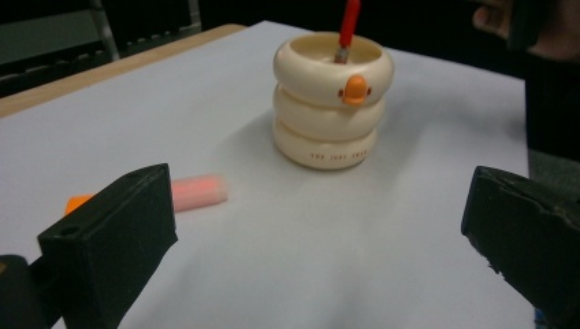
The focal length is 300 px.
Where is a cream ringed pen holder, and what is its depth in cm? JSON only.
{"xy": [328, 93], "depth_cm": 22.3}
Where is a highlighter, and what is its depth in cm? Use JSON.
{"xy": [199, 191], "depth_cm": 23.4}
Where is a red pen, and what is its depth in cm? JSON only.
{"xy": [346, 41], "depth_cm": 26.0}
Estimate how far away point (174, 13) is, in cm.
229.9
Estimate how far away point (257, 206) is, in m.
0.242
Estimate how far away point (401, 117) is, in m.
0.363
